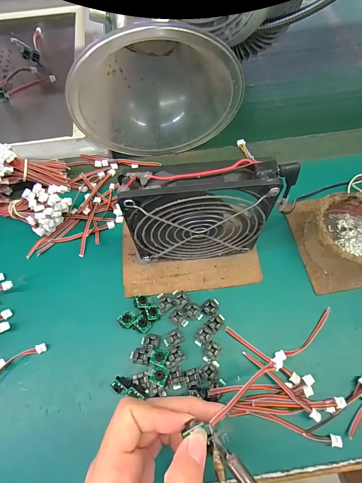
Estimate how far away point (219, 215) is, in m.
0.241
